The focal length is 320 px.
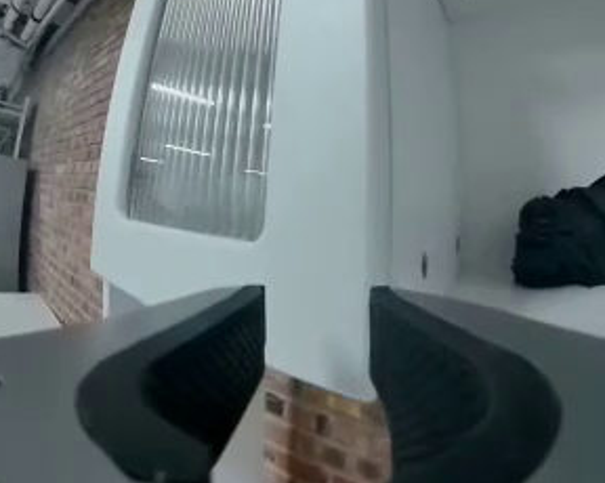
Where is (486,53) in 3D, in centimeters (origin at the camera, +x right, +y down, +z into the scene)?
(21.5, -20.2, 28.5)

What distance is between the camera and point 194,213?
20.6 cm

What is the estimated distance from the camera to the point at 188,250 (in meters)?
0.199

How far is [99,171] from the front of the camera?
0.292 m

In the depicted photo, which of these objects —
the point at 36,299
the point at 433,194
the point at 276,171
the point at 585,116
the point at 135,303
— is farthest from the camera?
the point at 36,299

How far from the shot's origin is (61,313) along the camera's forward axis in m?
1.342

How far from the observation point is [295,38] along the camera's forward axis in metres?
0.140

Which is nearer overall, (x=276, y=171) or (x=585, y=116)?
(x=276, y=171)

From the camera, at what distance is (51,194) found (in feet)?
4.827

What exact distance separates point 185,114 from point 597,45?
0.416 metres

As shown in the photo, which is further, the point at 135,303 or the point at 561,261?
the point at 135,303

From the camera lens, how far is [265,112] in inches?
6.55

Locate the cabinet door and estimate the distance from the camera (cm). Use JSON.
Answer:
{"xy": [246, 64], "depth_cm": 17.6}

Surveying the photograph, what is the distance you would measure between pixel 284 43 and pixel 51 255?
1.820 meters

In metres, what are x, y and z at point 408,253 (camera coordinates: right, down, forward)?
(0.052, 0.007, 0.158)

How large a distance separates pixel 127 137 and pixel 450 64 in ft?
1.126

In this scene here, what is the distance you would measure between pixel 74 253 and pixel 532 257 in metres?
1.491

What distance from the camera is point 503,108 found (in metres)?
0.287
